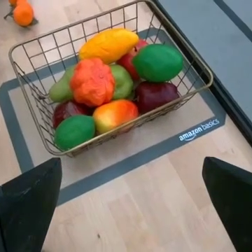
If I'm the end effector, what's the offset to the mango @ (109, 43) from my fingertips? Left 1.2 cm / up 5.4 cm / forward 32.5 cm.
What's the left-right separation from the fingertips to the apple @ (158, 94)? Right 7.6 cm.
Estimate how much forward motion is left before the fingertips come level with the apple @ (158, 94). 31.5 cm.
